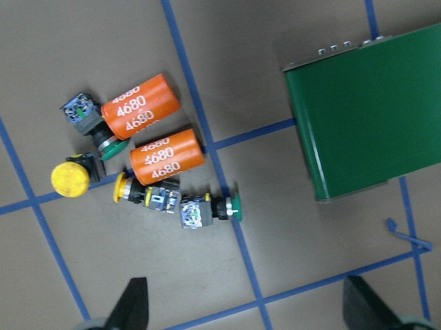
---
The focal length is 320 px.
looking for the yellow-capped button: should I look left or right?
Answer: left
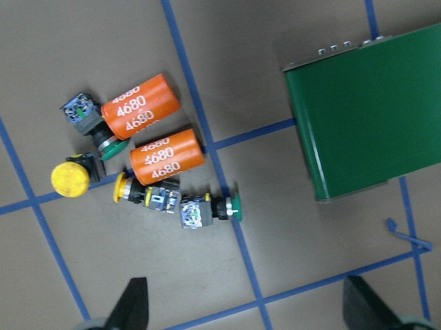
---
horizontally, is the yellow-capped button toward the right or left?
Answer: left
